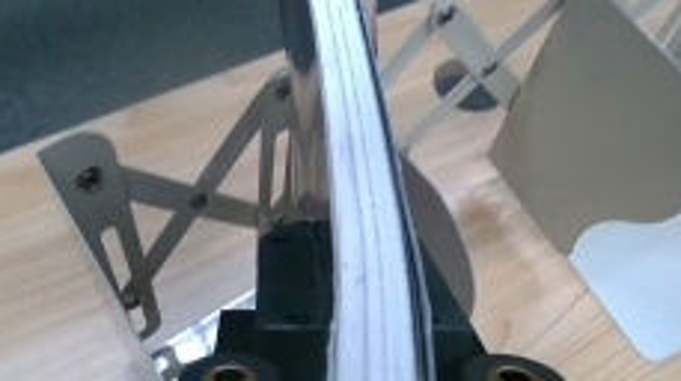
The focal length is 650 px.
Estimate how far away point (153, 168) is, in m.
0.393
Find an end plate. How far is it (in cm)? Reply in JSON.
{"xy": [667, 135], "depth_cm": 25.9}
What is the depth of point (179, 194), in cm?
25.1
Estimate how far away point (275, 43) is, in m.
1.349
